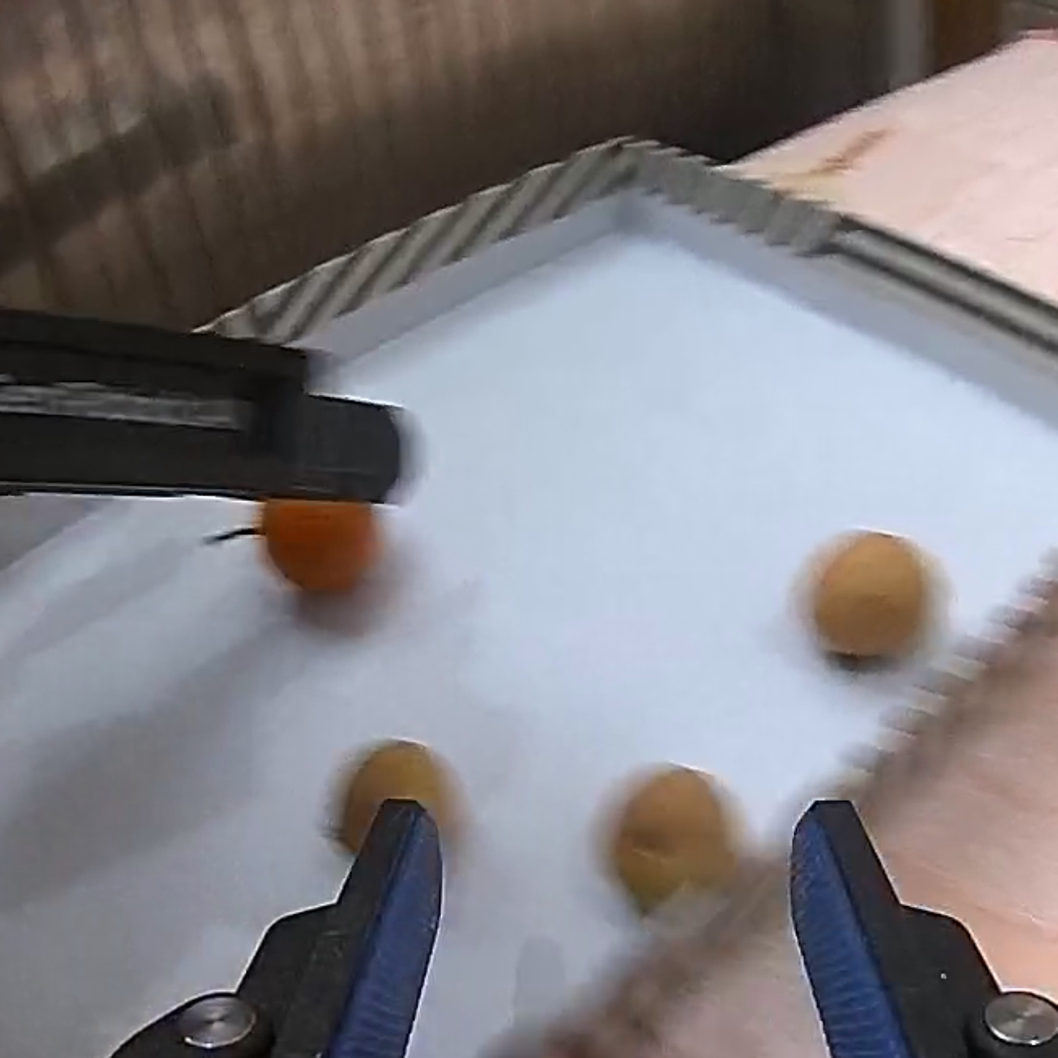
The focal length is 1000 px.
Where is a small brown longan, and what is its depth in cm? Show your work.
Location: (676, 827)
Opposite edges: (610, 856), (731, 815)
Span in the image = sqrt((731 - 610)^2 + (856 - 815)^2) = 128 px
Physical span: about 2.1 cm
Distance from the camera = focal length * physical span / span in the image = 1000 * 2.1 / 128 = 16.4 cm
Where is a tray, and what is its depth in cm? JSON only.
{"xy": [658, 373], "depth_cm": 28.8}
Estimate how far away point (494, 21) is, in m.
0.443
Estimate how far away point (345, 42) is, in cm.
39.5
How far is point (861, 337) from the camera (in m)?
0.290
